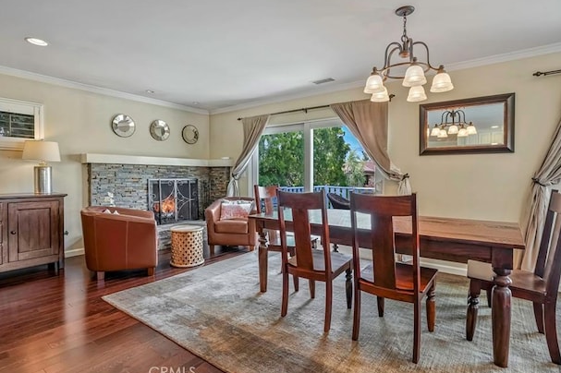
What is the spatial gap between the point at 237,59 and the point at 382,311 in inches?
114

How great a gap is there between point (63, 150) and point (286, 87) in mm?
3250

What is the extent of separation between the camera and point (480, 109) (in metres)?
3.48

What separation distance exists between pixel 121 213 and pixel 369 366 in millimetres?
3446

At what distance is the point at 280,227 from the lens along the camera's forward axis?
2.47 metres

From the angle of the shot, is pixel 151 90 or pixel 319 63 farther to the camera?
pixel 151 90

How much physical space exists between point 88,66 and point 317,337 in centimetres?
384

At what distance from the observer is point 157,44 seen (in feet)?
9.97

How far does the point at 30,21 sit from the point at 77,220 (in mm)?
2750

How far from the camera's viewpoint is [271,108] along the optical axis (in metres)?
5.31

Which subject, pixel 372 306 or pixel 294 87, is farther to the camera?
pixel 294 87

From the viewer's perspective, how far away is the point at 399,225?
227 cm

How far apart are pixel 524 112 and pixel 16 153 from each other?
5910 millimetres

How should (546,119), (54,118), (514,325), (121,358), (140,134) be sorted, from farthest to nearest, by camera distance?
(140,134) > (54,118) > (546,119) > (514,325) > (121,358)

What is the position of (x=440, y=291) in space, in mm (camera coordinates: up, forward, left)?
(-1033, 3064, -1575)

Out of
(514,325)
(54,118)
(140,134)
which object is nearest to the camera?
(514,325)

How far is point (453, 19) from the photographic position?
256 cm

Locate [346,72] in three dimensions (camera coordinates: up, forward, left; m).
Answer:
(1.44, 3.90, -0.83)

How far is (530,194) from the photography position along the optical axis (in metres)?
3.21

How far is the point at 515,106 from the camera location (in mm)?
3274

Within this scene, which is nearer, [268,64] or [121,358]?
[121,358]

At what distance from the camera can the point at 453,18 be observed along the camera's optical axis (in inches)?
100

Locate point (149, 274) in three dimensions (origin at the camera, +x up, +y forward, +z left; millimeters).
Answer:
(-994, 3507, 1479)
